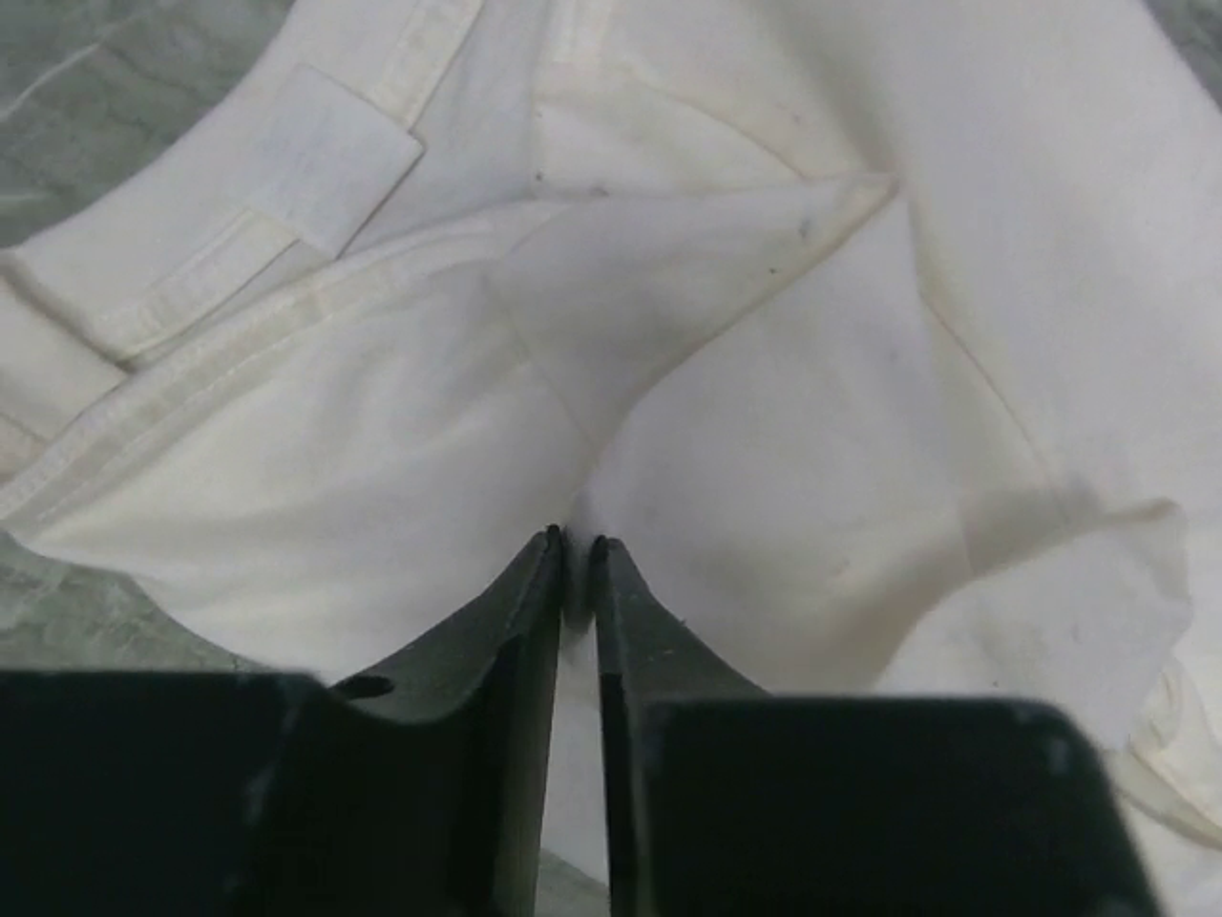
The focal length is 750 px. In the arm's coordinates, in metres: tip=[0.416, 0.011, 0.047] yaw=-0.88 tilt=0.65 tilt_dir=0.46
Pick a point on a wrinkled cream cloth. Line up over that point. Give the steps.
Wrinkled cream cloth: pixel (821, 300)
Going straight down, the gripper lands at: (566, 515)
Gap right in the image ~ 0.055 m
Gap up in the image ~ 0.049 m
Image right, in the arm's axes = (cos(yaw), sin(yaw)) = (cos(-0.88), sin(-0.88)) = (0.637, -0.771)
Image up, in the arm's axes = (-sin(yaw), cos(yaw)) = (0.771, 0.637)
Move = gap right * image right + gap up * image up = 0.055 * (0.637, -0.771) + 0.049 * (0.771, 0.637) = (0.073, -0.011) m
Target = tip + move = (0.416, 0.011) + (0.073, -0.011) = (0.489, 0.000) m
Length of the move = sqrt(0.073**2 + (-0.011)**2) = 0.074 m
Lined up already (within 0.02 m)? 0.074 >= 0.02, so no
